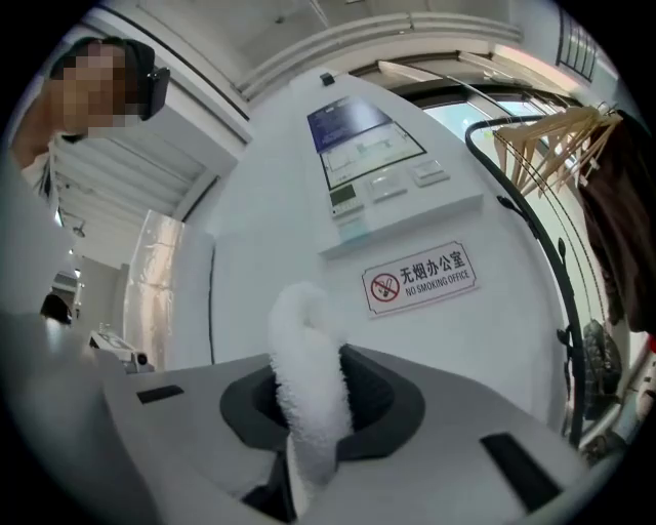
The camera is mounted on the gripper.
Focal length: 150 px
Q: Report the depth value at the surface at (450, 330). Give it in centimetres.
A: Roughly 25.6 centimetres.
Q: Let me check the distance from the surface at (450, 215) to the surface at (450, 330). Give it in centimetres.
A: Looks like 25.8 centimetres.
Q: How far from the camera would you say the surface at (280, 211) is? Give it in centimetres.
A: 55.9 centimetres, roughly.
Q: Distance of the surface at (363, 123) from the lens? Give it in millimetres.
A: The surface at (363, 123) sits about 457 millimetres away.
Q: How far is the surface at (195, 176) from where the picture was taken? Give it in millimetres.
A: Estimated at 1167 millimetres.
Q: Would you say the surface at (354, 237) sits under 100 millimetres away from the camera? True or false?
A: false
